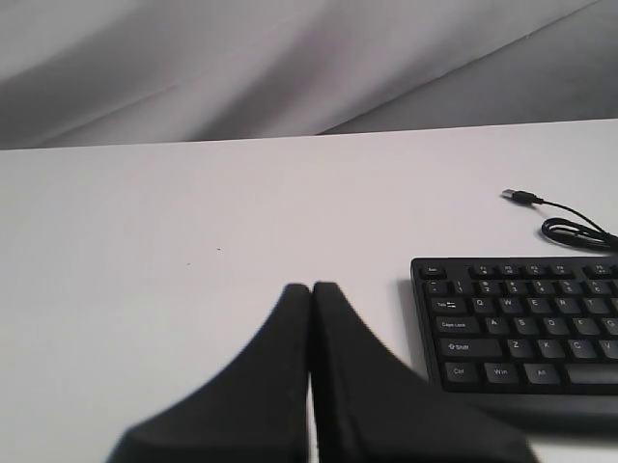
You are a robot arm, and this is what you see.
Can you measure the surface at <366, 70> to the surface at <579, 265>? 18.5 inches
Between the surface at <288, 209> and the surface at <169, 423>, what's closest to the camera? the surface at <169, 423>
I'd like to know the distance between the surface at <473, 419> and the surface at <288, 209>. 17.4 inches
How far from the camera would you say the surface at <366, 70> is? 29.2 inches
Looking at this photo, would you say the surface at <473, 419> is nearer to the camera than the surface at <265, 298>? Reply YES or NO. YES
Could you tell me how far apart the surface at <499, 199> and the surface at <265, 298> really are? 10.5 inches
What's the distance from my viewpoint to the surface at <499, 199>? 19.4 inches
